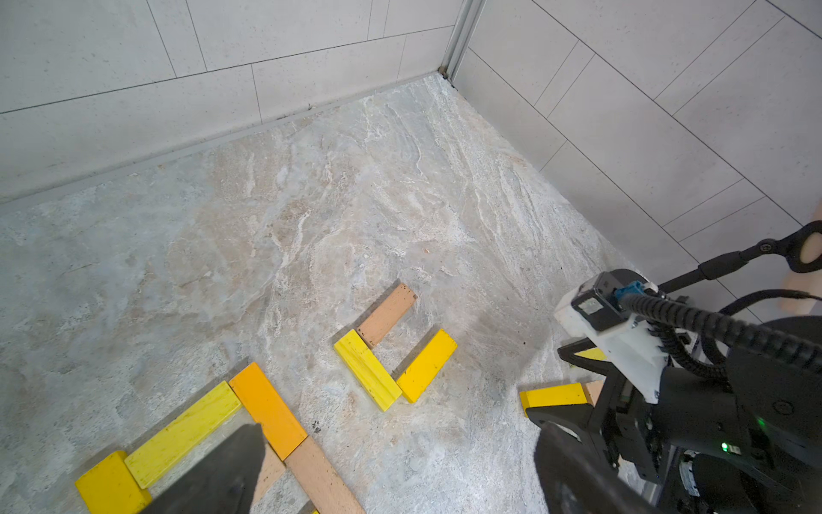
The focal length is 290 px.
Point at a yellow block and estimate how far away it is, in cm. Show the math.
Location: (441, 347)
Endpoints: (403, 394), (450, 336)
Apparent size = √((450 - 403)² + (394 - 336)²) = 75 px
Real size ≈ 8.7 cm
Distance from the camera = focal length × real size / apparent size = 290 × 8.7 / 75 = 33.6 cm
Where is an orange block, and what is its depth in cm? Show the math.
Location: (255, 391)
Endpoints: (240, 372), (295, 448)
Apparent size = √((295 - 240)² + (448 - 372)²) = 94 px
Real size ≈ 8.8 cm
Distance from the camera = focal length × real size / apparent size = 290 × 8.8 / 94 = 27.1 cm
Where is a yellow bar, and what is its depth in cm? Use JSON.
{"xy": [361, 361], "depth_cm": 32.4}
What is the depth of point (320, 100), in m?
0.51
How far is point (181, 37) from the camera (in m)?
0.33
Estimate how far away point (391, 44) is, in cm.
52.7
